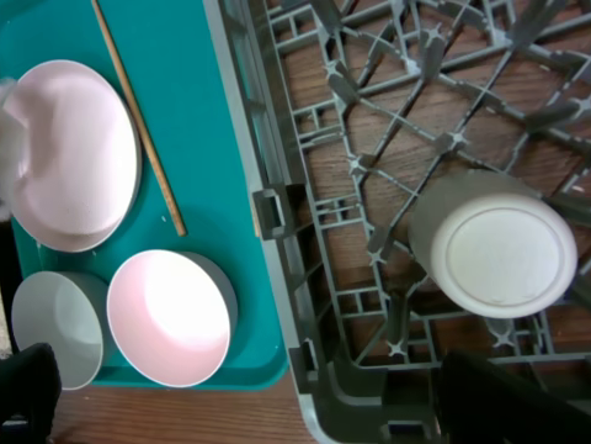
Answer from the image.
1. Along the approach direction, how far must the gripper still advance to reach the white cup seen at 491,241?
approx. 0.082 m
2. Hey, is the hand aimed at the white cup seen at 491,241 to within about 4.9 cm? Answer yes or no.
no
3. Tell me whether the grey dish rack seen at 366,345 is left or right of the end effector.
right
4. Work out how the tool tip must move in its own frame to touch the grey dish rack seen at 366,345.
right by 0.090 m, down by 0.142 m, forward by 0.166 m
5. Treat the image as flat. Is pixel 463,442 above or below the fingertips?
below
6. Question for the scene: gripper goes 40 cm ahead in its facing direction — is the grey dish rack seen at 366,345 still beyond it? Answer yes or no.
no
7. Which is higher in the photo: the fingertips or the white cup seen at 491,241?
the white cup seen at 491,241
